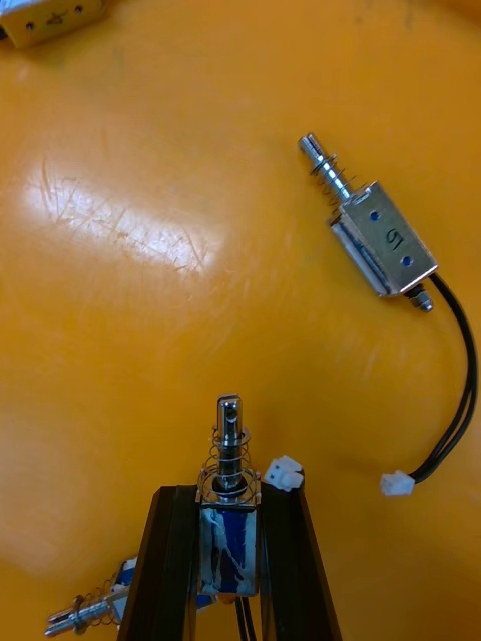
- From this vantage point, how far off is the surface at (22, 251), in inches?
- 5 in
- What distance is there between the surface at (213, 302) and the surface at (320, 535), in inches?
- 3 in
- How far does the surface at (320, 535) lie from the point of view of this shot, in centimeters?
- 12 cm
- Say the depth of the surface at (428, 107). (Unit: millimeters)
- 121 mm
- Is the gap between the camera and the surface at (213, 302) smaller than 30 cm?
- yes
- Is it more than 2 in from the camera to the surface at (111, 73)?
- yes
